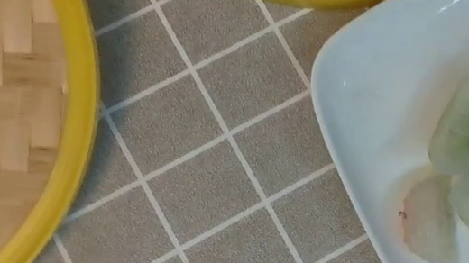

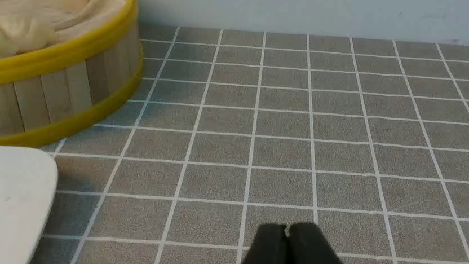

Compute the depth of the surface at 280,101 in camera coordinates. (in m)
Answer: 0.455 m.
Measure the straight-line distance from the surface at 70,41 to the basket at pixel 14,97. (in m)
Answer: 0.055 m.
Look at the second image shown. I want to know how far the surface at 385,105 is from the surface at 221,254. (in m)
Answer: 0.224 m.
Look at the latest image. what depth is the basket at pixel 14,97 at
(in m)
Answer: 0.365 m.
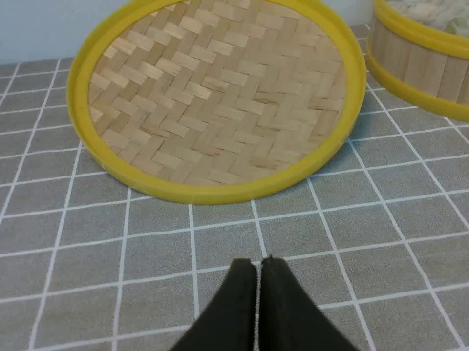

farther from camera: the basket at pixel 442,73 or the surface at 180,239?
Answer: The basket at pixel 442,73.
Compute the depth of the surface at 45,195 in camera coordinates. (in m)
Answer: 0.358 m.
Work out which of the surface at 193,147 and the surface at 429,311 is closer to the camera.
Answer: The surface at 429,311.
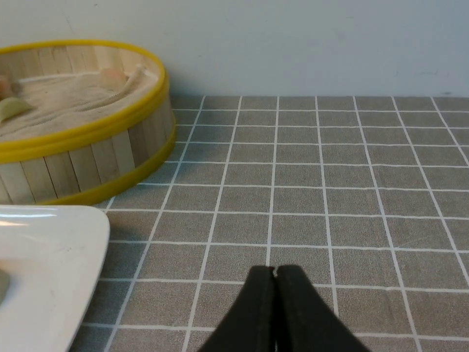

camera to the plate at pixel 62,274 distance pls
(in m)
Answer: 0.325 m.
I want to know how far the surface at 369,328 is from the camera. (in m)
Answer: 0.276 m.
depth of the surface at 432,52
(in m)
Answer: 0.518 m.
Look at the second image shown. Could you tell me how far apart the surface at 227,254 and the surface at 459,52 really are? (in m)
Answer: 0.377 m.
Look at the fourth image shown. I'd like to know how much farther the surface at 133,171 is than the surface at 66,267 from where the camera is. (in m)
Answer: 0.085 m.
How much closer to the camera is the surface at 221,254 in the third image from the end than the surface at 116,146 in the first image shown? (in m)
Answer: 0.105 m.
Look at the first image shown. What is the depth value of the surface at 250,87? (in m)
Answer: 0.417 m.
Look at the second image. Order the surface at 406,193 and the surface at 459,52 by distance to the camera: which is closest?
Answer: The surface at 406,193.
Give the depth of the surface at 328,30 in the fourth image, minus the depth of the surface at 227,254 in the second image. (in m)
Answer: 0.206 m.
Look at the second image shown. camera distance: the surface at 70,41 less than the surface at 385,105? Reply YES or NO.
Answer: YES.
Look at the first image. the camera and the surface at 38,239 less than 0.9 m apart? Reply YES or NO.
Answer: YES.
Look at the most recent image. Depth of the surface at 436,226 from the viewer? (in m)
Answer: 0.352 m.
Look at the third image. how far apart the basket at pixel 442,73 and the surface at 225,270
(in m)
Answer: 0.259 m.
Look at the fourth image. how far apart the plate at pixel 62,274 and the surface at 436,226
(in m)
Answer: 0.290 m.
